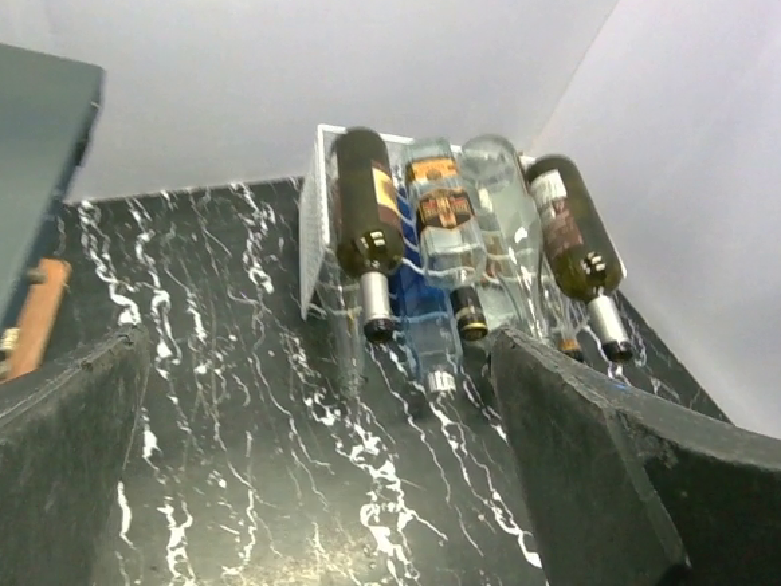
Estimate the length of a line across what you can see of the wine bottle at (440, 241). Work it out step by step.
Actual size ≈ 6.6 cm
Edge pixels: (420, 246), (479, 233)
Apparent size = √((479 - 420)² + (246 - 233)²) = 60 px
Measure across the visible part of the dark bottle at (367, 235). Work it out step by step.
Actual size ≈ 6.4 cm
Edge pixels: (339, 236), (401, 234)
Apparent size = √((401 - 339)² + (236 - 234)²) = 62 px
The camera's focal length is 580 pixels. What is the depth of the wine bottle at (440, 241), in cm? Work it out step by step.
Distance = focal length × actual size / apparent size = 580 × 6.6 / 60 = 63.8 cm
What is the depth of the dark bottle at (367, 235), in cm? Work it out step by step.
Distance = focal length × actual size / apparent size = 580 × 6.4 / 62 = 59.9 cm
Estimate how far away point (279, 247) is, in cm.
79.3
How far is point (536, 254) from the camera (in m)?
0.666
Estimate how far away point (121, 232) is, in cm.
74.9
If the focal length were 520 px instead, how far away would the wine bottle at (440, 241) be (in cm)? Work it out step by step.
Distance = focal length × actual size / apparent size = 520 × 6.6 / 60 = 57.2 cm
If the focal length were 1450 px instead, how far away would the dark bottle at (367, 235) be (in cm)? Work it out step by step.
Distance = focal length × actual size / apparent size = 1450 × 6.4 / 62 = 149.7 cm
